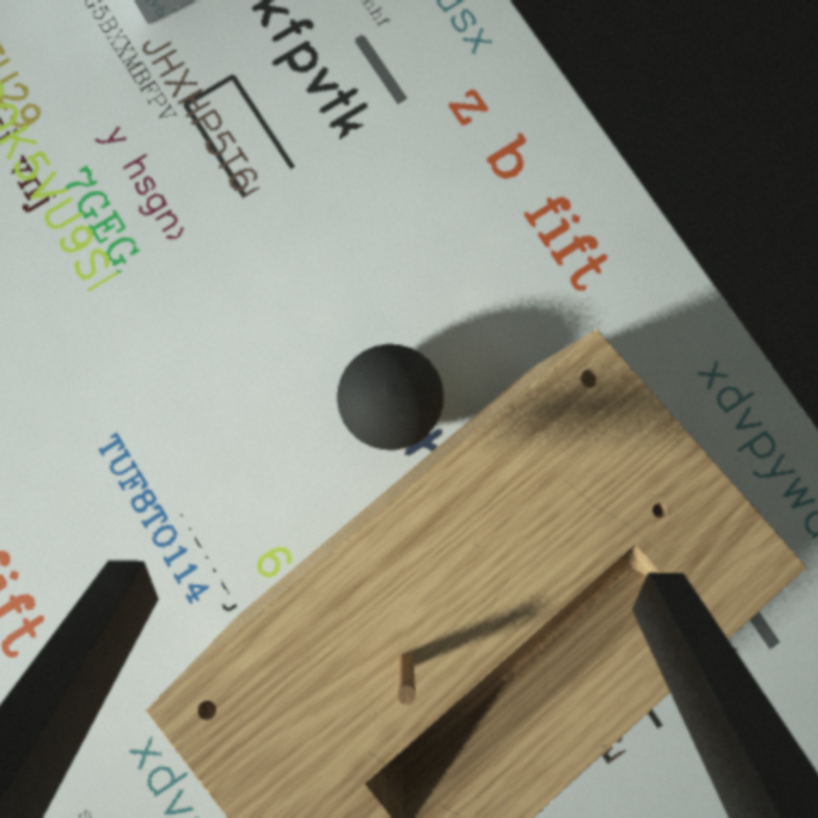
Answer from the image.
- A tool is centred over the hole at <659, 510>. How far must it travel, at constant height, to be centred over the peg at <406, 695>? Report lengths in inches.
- 3.3 inches
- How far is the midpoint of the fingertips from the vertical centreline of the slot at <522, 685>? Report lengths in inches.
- 2.1 inches
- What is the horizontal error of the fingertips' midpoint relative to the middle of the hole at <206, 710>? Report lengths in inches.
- 2.7 inches
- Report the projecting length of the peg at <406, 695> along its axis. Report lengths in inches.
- 0.7 inches
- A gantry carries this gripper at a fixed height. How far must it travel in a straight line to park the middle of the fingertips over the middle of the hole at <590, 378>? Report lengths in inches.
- 2.9 inches
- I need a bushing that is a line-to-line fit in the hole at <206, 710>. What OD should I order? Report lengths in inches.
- 0.2 inches
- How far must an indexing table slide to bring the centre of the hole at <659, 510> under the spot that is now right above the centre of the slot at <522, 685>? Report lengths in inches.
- 2.5 inches
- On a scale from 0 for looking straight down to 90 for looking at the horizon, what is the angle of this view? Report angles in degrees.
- 5°
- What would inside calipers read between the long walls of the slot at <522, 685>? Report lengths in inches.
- 0.7 inches
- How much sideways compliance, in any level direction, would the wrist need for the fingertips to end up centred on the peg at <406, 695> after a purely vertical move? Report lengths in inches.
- 1.3 inches
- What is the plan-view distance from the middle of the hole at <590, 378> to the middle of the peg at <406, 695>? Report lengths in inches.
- 3.8 inches
